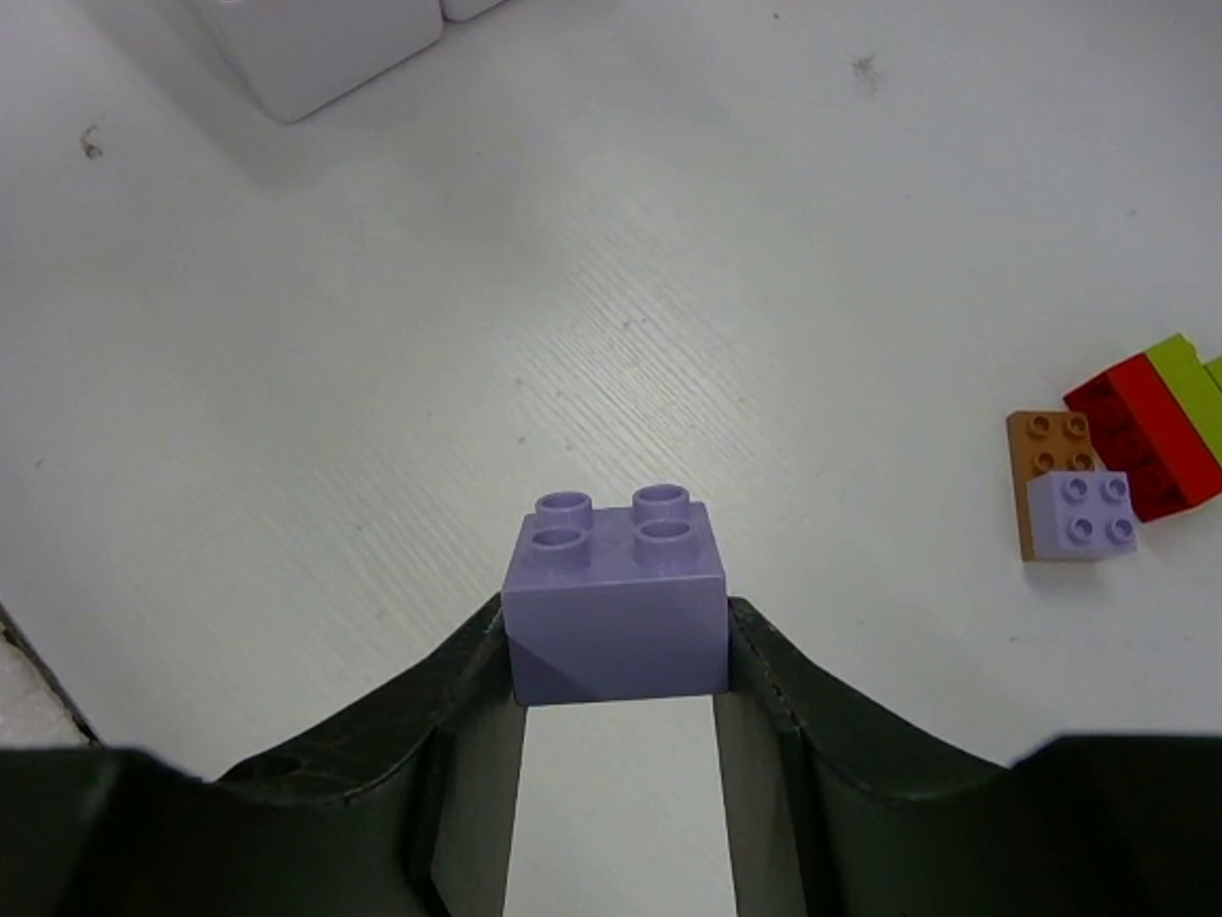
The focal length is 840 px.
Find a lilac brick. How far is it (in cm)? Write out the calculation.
Position in the image: (614, 593)
Edges: (502, 603), (724, 586)
Size in pixels = √((724 − 502)² + (603 − 586)²) = 223 px
Actual size ≈ 3.1 cm
Distance = focal length × actual size / size in pixels = 840 × 3.1 / 223 = 11.7 cm
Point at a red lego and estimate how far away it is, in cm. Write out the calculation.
Position in the image: (1146, 440)
Edges: (1104, 373), (1189, 507)
Size in pixels = √((1189 − 1104)² + (507 − 373)²) = 159 px
Actual size ≈ 6.1 cm
Distance = focal length × actual size / size in pixels = 840 × 6.1 / 159 = 32.2 cm
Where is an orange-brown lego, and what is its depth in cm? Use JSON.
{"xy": [1046, 440], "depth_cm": 34.5}
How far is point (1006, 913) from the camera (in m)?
0.041
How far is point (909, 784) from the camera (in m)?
0.066
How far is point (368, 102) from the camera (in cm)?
37.8
